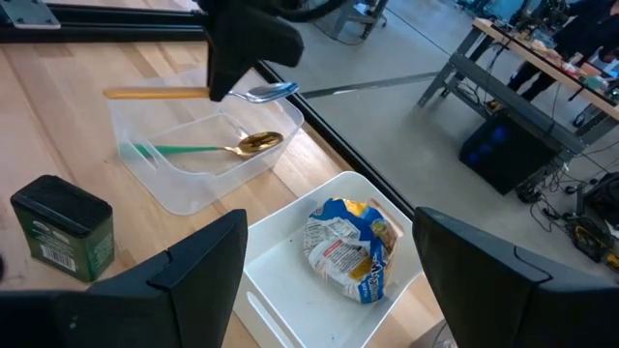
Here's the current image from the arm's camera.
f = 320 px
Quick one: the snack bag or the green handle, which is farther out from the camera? The green handle sits farther back.
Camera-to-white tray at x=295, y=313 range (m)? Depth: 0.320 m.
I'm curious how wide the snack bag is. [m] About 0.088 m.
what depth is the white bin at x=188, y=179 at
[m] Roughly 0.292 m.
